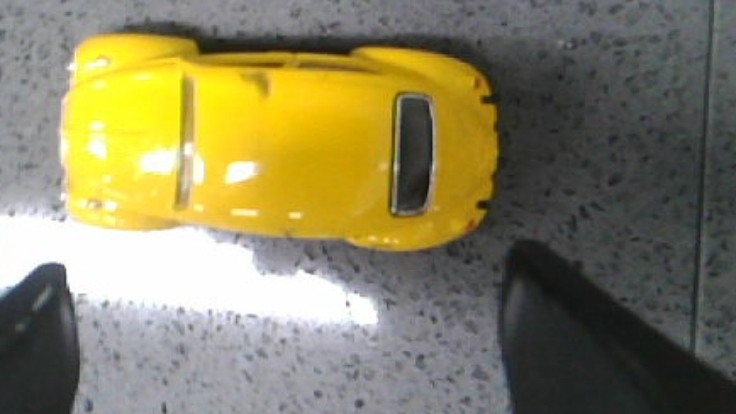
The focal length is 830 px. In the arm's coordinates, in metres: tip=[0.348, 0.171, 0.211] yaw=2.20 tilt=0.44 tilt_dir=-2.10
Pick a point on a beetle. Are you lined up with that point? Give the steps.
Beetle: pixel (278, 163)
Spot straight below the gripper: (358, 244)
Offset right in the image ≈ -0.016 m
Offset up in the image ≈ 0.018 m
Image right, in the arm's axes = (cos(yaw), sin(yaw)) = (cos(2.20), sin(2.20)) = (-0.589, 0.808)
Image up, in the arm's axes = (-sin(yaw), cos(yaw)) = (-0.808, -0.589)
Move = offset right * image right + offset up * image up = -0.016 * (-0.589, 0.808) + 0.018 * (-0.808, -0.589) = (-0.005, -0.024) m
Target = tip + move = (0.348, 0.171) + (-0.005, -0.024) = (0.343, 0.147) m
Distance to move = sqrt((-0.005)^2 + (-0.024)^2) = 0.025 m
Lined up (within 0.02 m)? 0.025 >= 0.02, so no
